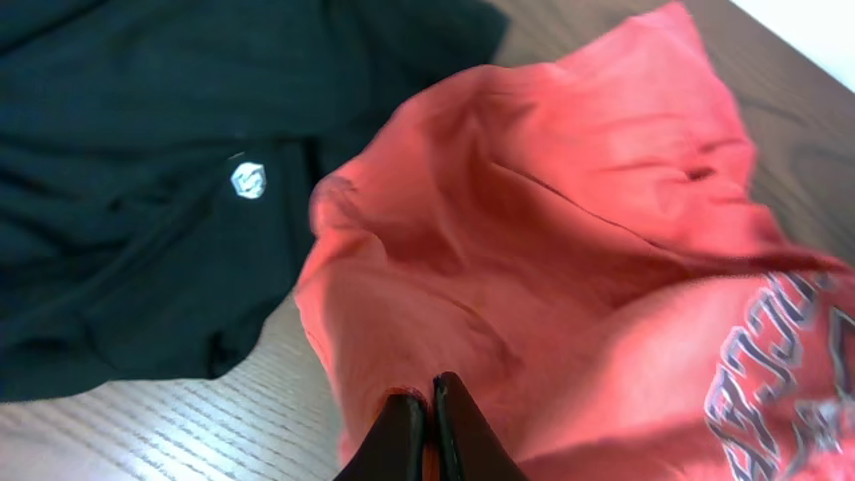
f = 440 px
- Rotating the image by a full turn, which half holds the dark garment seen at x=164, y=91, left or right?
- Left.
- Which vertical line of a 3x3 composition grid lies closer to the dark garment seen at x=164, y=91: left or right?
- Left.
